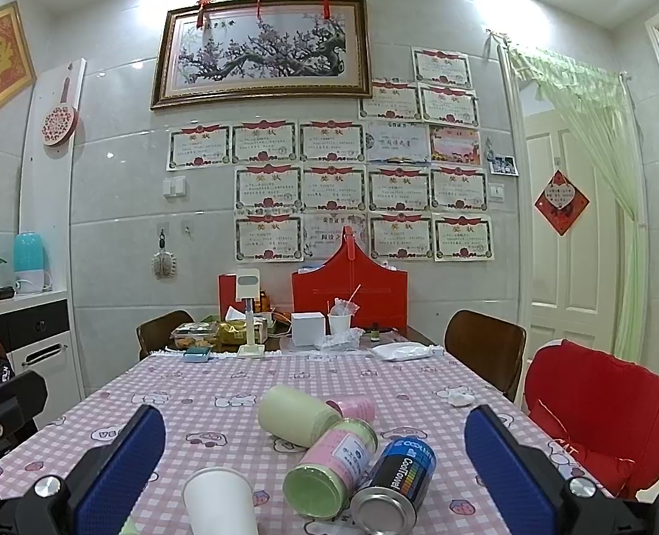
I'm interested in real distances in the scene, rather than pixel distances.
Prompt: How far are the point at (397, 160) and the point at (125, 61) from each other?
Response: Estimated: 1.40 m.

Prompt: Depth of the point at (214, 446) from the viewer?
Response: It's 0.49 m away.

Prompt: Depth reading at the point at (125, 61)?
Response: 1.46 m, roughly.

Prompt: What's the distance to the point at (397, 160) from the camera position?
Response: The camera is 1.54 m from the point at (397, 160).

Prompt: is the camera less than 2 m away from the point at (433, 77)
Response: yes

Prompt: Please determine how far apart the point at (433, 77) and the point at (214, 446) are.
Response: The distance is about 1.68 m.

